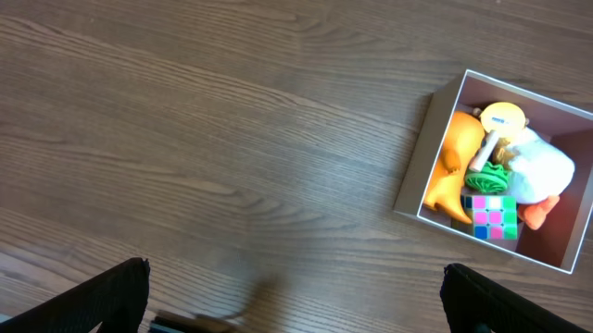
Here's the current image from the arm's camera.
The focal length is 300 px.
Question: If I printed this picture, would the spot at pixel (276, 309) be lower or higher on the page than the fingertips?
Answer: lower

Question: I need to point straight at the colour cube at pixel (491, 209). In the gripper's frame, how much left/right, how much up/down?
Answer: right by 0.247m and down by 0.144m

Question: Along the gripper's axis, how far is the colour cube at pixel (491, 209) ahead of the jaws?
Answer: 0.249m

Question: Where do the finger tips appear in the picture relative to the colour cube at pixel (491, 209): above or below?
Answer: below

